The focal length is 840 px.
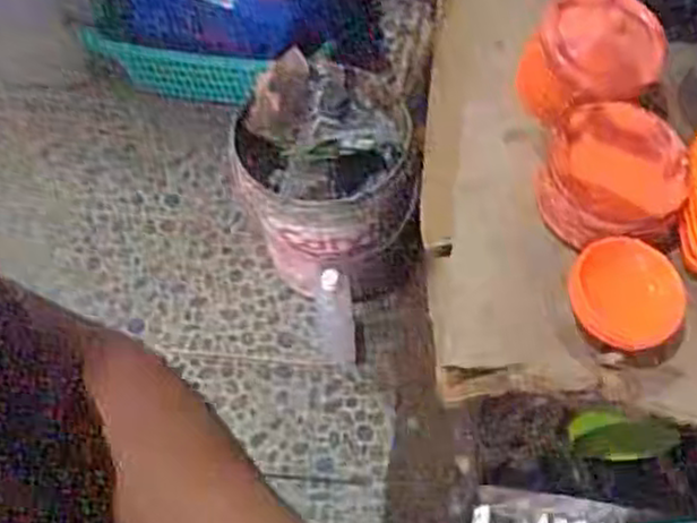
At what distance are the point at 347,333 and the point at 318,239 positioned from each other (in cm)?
22.9

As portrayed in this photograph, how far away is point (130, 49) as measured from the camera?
6.486 feet

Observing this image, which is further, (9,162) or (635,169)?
(9,162)

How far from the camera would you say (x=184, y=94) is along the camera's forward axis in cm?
191.2

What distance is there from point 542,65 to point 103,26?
5.418 feet

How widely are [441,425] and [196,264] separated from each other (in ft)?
2.009

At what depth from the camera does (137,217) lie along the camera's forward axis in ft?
5.929

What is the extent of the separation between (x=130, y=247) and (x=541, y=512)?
1296mm

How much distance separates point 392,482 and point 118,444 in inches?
41.21

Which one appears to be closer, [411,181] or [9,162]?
[411,181]

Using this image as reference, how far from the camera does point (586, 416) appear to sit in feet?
2.689

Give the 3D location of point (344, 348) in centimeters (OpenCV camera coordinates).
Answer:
(-0.7, 16.3, 158.0)

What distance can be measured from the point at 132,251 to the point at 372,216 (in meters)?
0.608

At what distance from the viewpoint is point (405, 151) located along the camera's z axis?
150.2 cm

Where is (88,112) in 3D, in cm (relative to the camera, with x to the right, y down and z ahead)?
(-63.3, -36.3, 208.9)

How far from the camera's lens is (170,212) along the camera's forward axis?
184.0cm

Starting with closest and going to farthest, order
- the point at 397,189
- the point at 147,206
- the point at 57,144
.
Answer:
1. the point at 397,189
2. the point at 147,206
3. the point at 57,144

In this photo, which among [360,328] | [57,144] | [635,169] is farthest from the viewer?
[57,144]

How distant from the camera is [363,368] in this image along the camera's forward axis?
1553 millimetres

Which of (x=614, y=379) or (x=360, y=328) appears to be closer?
(x=614, y=379)

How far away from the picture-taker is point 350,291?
156.2 cm

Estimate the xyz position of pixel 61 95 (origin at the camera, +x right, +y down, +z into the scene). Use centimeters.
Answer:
(-70.5, -40.8, 211.1)

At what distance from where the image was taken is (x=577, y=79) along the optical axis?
1.915ft
